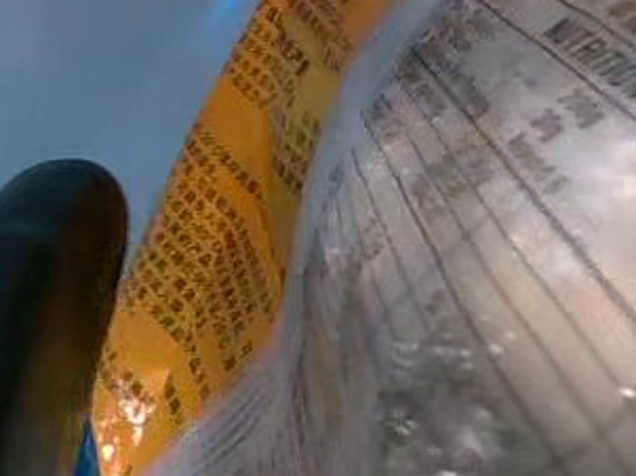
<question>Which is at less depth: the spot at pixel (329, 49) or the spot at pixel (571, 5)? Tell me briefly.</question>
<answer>That's the spot at pixel (571, 5).</answer>
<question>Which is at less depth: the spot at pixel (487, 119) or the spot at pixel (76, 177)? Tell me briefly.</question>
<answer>That's the spot at pixel (487, 119).</answer>
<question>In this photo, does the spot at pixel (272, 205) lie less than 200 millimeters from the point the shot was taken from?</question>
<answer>Yes.</answer>
